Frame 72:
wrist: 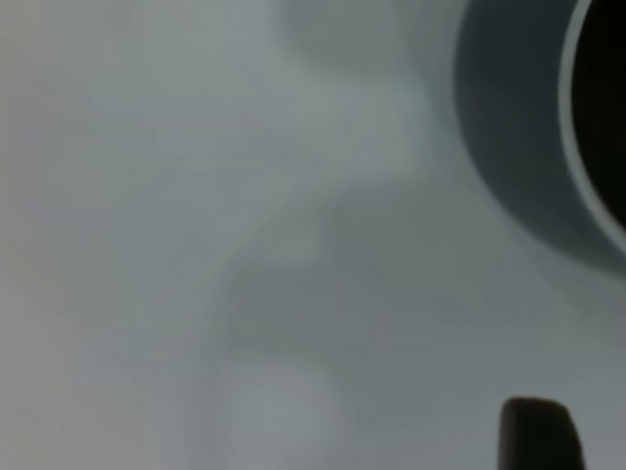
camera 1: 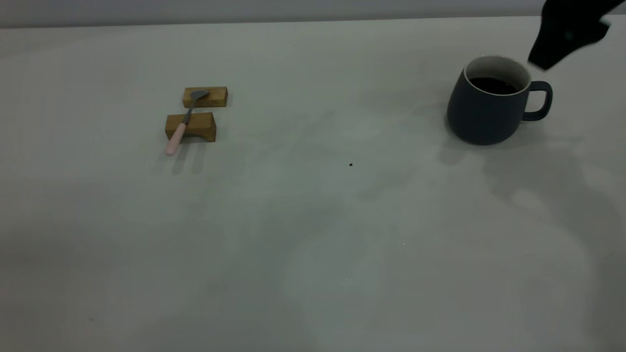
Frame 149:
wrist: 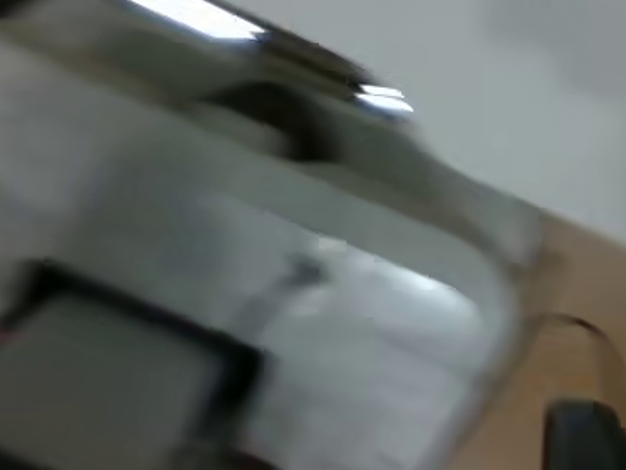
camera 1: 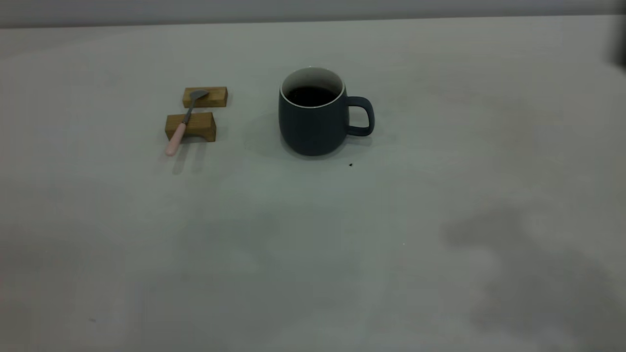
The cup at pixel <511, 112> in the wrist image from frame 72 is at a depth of 27.6 centimeters.
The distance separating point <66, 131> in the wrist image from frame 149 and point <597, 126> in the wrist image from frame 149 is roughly 22.8 centimeters.
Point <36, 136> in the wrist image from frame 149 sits 46.8 centimeters from the camera.
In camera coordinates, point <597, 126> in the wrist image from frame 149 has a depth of 39.6 centimeters.
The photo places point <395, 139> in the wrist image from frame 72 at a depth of 27.9 centimeters.
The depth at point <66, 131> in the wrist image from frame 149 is 46.4 centimeters.
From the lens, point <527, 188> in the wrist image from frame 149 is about 41.2 centimeters away.
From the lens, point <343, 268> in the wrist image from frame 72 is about 28.2 centimeters away.
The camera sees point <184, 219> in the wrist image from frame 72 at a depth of 27.7 centimeters.
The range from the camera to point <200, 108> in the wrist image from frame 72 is 27.4 centimeters.
